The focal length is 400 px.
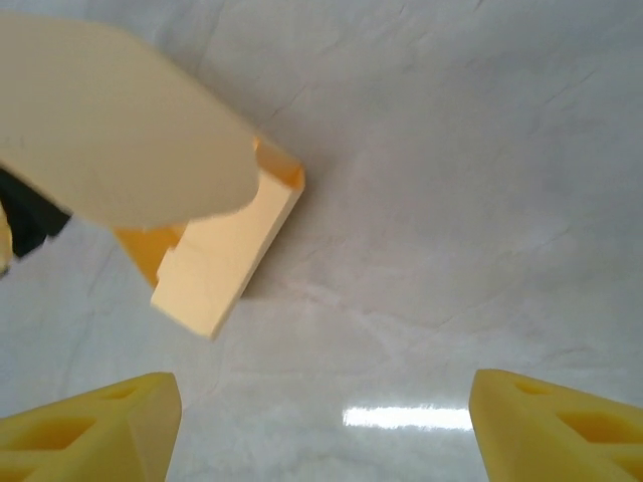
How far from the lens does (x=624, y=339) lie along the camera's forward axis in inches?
5.43

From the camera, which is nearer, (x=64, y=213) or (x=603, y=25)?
(x=603, y=25)

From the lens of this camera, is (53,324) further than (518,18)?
Yes

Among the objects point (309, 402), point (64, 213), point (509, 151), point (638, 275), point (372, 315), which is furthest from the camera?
point (64, 213)

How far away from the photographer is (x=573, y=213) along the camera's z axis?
0.145 metres

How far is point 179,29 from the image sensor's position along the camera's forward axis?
271mm

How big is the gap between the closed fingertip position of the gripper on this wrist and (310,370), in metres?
0.131

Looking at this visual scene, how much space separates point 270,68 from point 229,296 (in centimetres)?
13.1

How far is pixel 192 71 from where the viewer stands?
26.5 cm

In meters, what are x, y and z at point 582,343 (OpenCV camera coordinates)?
(0.099, 0.038, 0.145)

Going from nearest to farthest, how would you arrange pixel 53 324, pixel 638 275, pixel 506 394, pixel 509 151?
1. pixel 506 394
2. pixel 638 275
3. pixel 509 151
4. pixel 53 324

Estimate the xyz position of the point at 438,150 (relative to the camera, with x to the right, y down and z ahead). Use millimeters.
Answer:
(54, -41, 173)

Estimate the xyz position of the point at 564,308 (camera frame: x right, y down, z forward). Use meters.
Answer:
(0.094, 0.025, 0.148)

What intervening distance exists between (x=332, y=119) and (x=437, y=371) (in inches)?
5.23

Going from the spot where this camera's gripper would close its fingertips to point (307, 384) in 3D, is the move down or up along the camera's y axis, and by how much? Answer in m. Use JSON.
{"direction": "down", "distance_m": 0.044}

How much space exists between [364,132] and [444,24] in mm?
57

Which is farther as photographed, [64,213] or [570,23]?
[64,213]

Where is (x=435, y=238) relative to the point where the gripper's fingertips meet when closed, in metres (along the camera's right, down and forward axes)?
(0.051, -0.037, 0.083)

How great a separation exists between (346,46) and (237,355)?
191mm

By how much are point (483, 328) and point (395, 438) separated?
0.236 ft

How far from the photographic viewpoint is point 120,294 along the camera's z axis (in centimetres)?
33.2

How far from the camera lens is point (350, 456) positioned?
207mm

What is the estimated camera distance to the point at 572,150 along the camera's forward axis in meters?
0.145

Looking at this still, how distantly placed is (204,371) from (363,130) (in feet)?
0.631

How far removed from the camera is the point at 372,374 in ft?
0.646

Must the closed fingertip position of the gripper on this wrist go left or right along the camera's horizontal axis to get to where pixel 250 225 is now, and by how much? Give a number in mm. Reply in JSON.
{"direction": "left", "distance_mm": 33}

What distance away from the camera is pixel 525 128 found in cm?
15.3
